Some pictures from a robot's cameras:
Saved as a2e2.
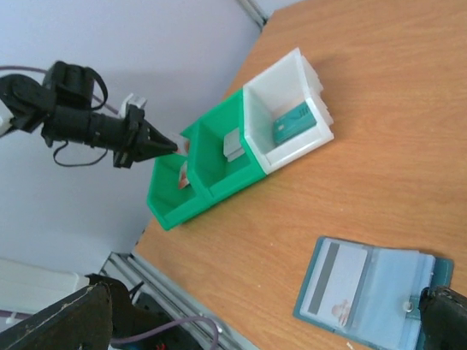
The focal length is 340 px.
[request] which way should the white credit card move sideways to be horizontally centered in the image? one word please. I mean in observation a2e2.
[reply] left
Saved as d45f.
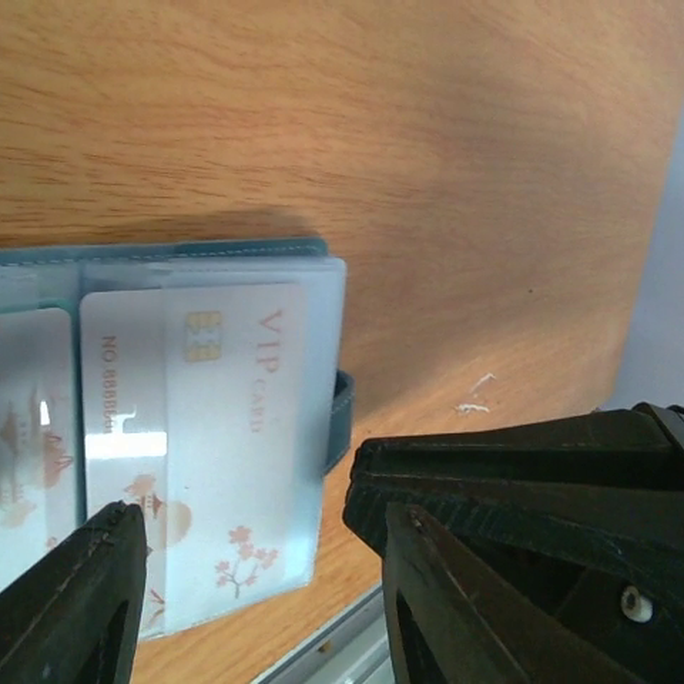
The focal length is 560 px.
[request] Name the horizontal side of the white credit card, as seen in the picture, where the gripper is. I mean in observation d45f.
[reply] right
